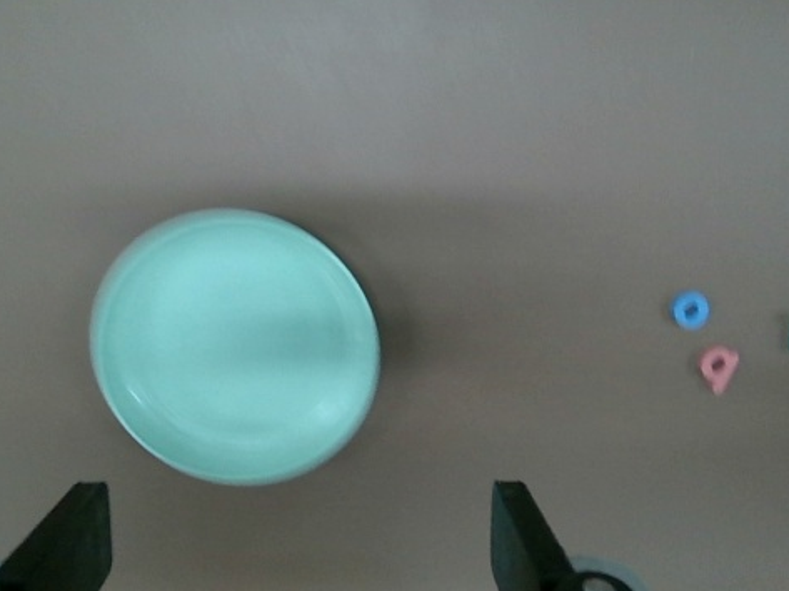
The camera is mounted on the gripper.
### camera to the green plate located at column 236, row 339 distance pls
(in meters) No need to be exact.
0.47

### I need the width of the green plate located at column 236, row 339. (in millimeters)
200

